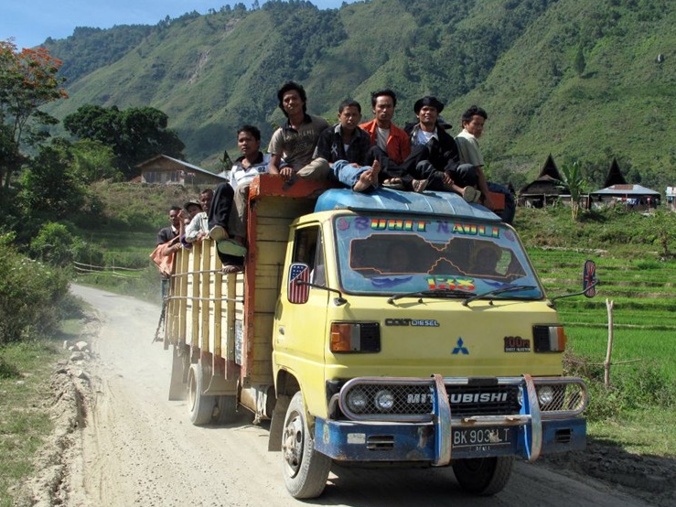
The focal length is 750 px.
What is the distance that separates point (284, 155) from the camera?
25.5 ft

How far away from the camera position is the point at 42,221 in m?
46.9

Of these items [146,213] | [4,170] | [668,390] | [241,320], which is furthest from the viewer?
[146,213]

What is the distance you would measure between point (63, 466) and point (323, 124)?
4.28 metres

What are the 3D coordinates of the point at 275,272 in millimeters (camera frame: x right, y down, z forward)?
(-595, 178, 7224)

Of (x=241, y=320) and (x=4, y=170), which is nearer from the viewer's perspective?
(x=241, y=320)

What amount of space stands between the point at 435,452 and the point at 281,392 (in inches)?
73.1

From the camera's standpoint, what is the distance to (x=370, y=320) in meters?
5.65

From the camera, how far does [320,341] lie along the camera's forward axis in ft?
19.1

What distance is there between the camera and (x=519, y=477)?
736cm

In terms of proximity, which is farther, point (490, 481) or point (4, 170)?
point (4, 170)

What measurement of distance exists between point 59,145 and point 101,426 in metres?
53.3

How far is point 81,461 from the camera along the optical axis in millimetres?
7751

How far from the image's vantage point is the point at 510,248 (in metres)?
6.66

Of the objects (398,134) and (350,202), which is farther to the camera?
(398,134)

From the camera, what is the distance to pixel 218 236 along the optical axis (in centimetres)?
714

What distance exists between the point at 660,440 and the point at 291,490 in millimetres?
4553

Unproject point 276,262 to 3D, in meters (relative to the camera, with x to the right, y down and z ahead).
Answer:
(-0.59, 0.08, 7.21)

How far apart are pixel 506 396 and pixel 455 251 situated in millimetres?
1276

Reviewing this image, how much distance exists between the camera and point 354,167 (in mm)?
6642

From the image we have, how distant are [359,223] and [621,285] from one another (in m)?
34.4

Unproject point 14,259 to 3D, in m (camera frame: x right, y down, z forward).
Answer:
(-7.05, 0.13, 16.39)

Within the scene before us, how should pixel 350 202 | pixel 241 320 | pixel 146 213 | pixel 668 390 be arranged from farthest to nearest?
pixel 146 213, pixel 668 390, pixel 241 320, pixel 350 202
